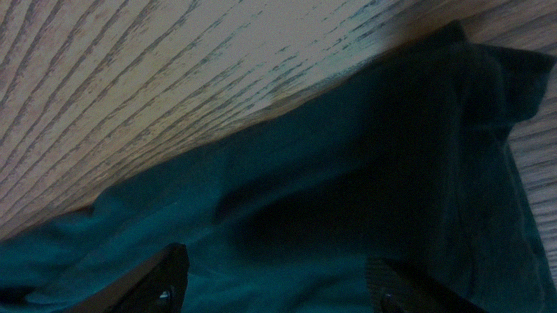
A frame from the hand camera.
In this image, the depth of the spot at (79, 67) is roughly 5.6 inches.
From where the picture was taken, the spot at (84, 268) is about 7.3 inches away.
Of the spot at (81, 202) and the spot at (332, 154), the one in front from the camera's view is the spot at (332, 154).
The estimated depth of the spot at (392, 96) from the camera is 4.0 inches.
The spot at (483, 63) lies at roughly 3.4 inches from the camera.
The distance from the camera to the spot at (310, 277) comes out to 5.9 inches.
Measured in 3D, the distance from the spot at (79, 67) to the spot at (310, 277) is 6.3 inches.
